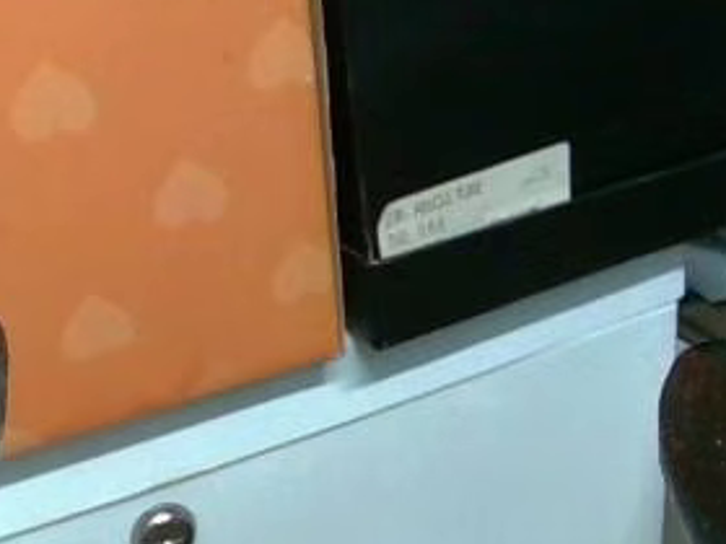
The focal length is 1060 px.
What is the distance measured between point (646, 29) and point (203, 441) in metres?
0.19

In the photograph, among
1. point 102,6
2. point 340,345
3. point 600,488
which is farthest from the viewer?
point 600,488

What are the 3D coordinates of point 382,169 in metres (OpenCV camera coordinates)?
(0.005, -0.030, 0.313)

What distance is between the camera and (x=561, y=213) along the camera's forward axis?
13.93 inches

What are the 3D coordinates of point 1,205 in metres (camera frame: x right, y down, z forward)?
(-0.094, -0.017, 0.266)

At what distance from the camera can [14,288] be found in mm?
277

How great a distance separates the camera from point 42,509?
0.31 metres

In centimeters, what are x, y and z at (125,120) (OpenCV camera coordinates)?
(-6.3, -4.0, 27.4)

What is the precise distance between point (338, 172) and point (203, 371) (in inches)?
2.87

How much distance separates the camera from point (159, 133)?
280 millimetres

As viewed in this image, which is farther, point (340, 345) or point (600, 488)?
point (600, 488)

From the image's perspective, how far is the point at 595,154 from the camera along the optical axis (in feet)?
1.15

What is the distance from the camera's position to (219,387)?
1.055ft

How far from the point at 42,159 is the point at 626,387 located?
10.11 inches

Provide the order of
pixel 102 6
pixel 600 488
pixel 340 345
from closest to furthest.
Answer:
pixel 102 6 → pixel 340 345 → pixel 600 488

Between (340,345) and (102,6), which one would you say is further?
(340,345)

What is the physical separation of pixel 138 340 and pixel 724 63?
0.696ft

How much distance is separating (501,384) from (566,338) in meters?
0.03

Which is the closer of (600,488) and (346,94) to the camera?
(346,94)

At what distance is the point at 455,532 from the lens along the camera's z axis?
0.41 metres

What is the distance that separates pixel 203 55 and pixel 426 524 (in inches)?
8.20

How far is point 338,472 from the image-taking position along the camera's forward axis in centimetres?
37.0

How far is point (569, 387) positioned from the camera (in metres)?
0.41
